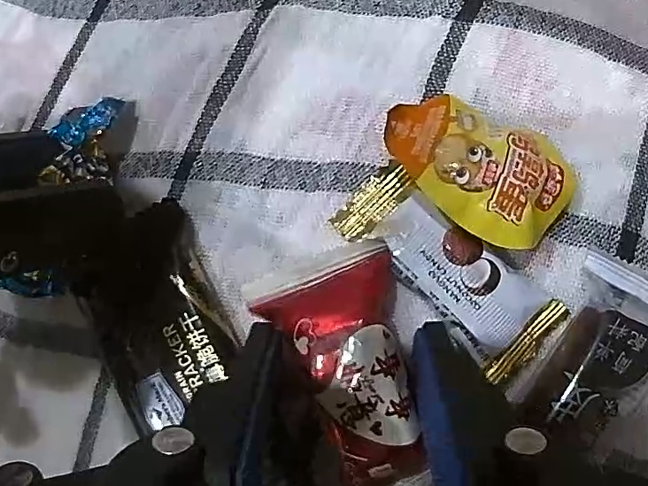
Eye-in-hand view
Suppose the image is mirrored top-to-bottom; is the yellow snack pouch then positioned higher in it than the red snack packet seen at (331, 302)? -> No
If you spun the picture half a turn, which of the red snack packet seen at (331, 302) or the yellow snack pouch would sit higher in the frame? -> The red snack packet
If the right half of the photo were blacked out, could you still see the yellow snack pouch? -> No
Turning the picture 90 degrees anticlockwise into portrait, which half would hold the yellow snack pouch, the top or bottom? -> Top
